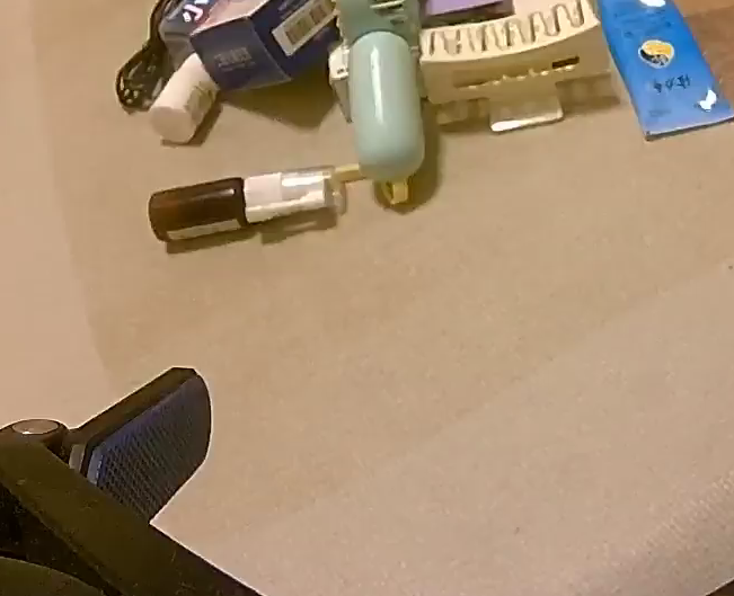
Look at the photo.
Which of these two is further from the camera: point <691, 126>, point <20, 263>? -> Point <20, 263>
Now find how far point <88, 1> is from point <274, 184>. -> About 29.6 cm
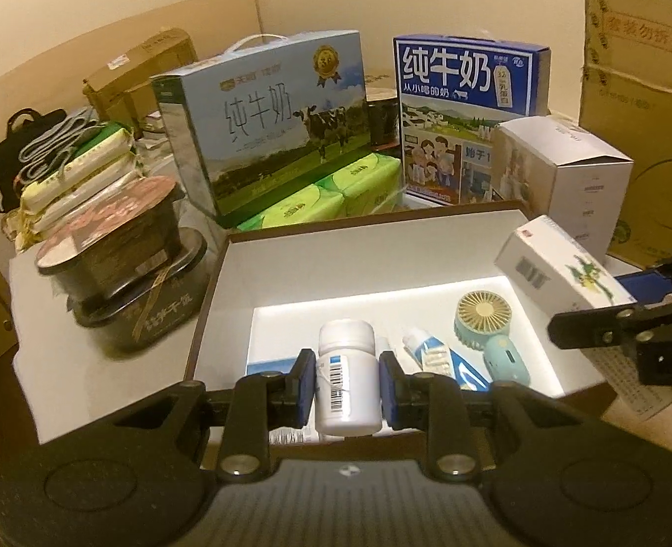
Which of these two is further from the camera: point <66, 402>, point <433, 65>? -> Point <433, 65>
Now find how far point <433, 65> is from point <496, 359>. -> About 40.4 cm
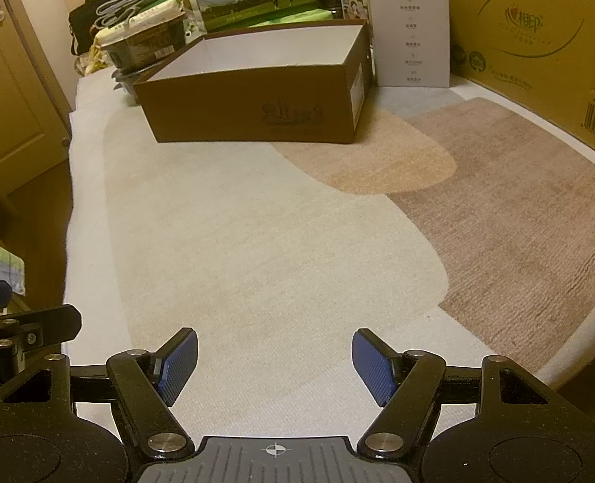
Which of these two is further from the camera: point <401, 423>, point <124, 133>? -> Point <124, 133>
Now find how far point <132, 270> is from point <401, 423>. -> About 39.0 cm
